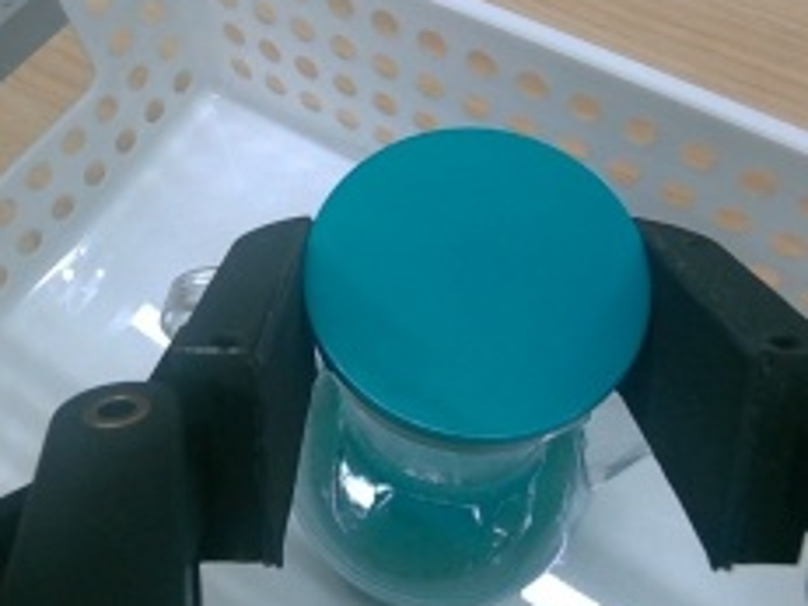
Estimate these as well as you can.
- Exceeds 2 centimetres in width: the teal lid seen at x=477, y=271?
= yes
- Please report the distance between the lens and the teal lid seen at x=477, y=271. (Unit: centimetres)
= 8.6
